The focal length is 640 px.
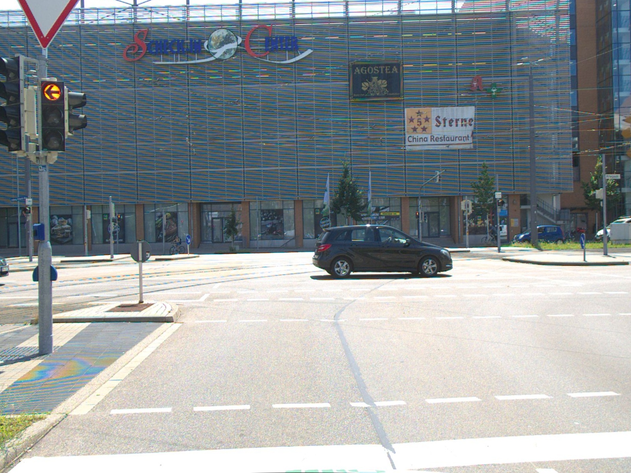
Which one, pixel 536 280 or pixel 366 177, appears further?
pixel 366 177

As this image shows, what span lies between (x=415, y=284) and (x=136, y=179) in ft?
169

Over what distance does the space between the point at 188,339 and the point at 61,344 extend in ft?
5.51

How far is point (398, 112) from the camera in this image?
63.6 m

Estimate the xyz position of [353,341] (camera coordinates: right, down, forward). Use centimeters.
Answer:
(53, 140, 893)

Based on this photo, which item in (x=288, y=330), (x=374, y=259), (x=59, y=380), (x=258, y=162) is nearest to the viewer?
(x=59, y=380)

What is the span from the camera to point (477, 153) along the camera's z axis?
2516 inches

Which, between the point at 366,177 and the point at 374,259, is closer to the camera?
the point at 374,259

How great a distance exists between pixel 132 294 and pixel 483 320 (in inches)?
339

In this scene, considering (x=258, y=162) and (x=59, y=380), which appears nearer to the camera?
(x=59, y=380)

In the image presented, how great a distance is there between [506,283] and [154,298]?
9.07m

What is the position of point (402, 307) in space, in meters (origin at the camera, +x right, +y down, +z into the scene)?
(1.70, 1.31, 12.45)

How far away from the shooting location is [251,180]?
6349cm

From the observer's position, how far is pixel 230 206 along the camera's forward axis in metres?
54.2

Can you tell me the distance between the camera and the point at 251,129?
208 ft

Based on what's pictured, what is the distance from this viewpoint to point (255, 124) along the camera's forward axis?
63.7 meters

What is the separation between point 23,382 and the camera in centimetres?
635

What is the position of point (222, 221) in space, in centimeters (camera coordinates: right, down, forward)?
(-970, -148, 6626)

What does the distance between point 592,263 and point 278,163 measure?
141ft

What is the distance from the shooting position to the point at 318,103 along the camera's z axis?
208 ft

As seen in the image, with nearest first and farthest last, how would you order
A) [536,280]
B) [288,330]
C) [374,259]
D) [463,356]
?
[463,356]
[288,330]
[536,280]
[374,259]

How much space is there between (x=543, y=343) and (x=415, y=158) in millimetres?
55979

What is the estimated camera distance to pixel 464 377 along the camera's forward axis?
6.70 meters
